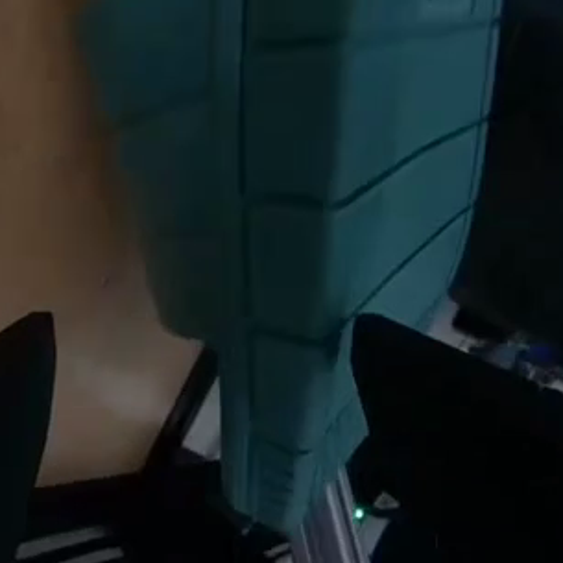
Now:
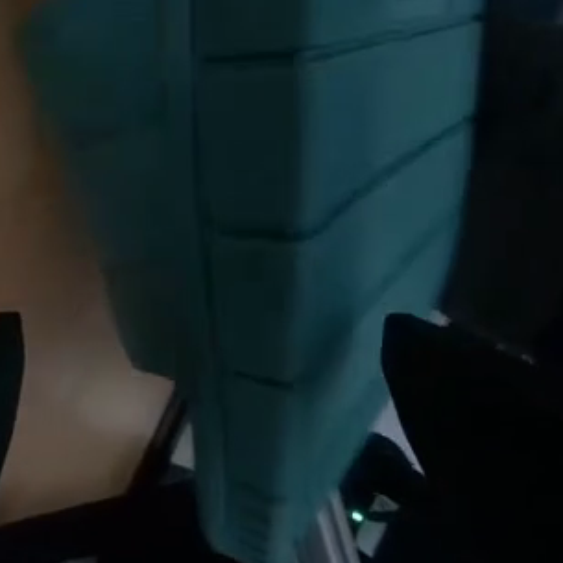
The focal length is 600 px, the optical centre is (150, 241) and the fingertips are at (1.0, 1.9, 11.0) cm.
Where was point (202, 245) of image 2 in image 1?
[242, 210]
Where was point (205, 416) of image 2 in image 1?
[233, 374]
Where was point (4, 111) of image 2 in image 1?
[53, 100]
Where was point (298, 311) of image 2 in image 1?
[326, 274]
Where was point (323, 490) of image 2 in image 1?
[335, 461]
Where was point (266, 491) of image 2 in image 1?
[289, 446]
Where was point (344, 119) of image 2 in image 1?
[375, 110]
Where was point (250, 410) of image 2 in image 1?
[276, 368]
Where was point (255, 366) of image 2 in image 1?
[285, 324]
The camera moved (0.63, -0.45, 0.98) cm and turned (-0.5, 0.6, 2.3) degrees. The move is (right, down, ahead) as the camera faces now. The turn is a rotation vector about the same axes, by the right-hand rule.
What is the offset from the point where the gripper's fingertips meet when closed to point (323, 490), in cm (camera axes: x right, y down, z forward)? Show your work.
In image 1: (335, 461)
Lens distortion: small
Without the rotation = (335, 461) rotated by (0.5, -0.6, -2.3) degrees = (336, 447)
Parallax in y = 447 - 490 = -43 px
Pixels from centre = 447 - 241 = 206 px
Depth = (focal length * move down - pixels from centre * move ahead) / parallax = (600 * (-0.45) - 206 * 0.98) / (-43) = (-270 - 201.88) / (-43) = -471.88 / (-43) = 11.0 cm
Right of the camera = (x - centre x) * depth / focal length = (323 - 150) * 11.0 / 600 = 3.2 cm
Down from the camera = (y - centre y) * depth / focal length = (490 - 241) * 11.0 / 600 = 4.6 cm
From the fingertips = (right, down, depth) - fingertips = (3.2, 4.6, 11.0) - (1.0, 1.9, 11.0) = (2.2, 2.7, 0.0) cm
Would closing now pinch that exact spot? no
